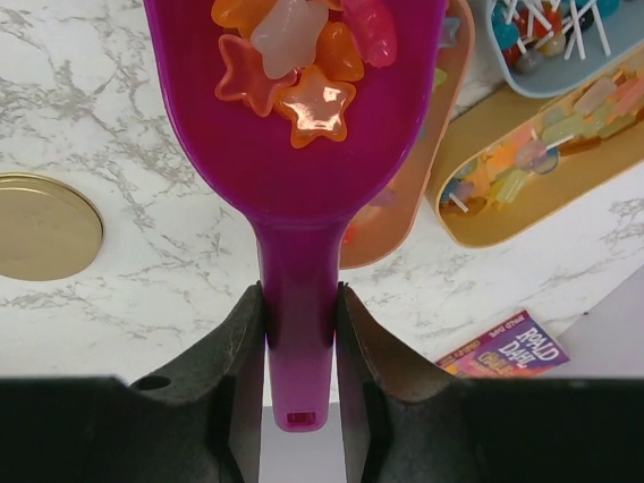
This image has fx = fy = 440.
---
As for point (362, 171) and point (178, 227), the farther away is point (178, 227).
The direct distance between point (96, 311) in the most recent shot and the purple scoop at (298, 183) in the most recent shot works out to 0.317 meters.
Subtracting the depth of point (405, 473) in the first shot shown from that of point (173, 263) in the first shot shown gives 0.278 meters.
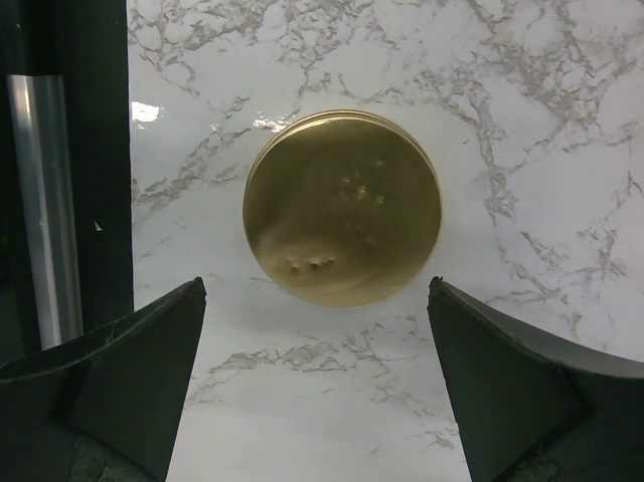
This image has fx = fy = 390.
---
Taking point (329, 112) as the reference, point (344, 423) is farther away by 0.058 meters.
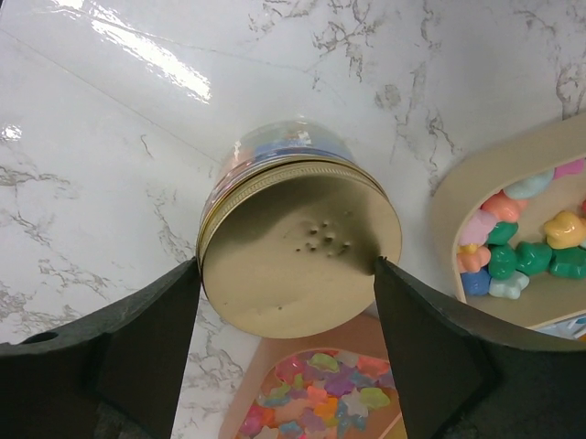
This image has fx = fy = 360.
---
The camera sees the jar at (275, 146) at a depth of 0.144 meters.
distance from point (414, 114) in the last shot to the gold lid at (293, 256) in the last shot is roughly 0.106 meters
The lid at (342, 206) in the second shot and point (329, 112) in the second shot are 0.038 meters apart.
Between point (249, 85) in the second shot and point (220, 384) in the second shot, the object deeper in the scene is point (220, 384) in the second shot.
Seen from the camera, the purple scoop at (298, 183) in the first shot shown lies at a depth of 0.099 meters.
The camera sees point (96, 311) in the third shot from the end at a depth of 0.352 meters.
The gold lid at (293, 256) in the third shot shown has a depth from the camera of 0.138 meters.
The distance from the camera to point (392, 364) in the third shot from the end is 0.082 meters.
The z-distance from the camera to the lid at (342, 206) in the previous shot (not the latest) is 0.161 meters.
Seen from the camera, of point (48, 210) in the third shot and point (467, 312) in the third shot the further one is point (48, 210) in the third shot.
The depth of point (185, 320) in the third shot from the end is 0.387 meters.
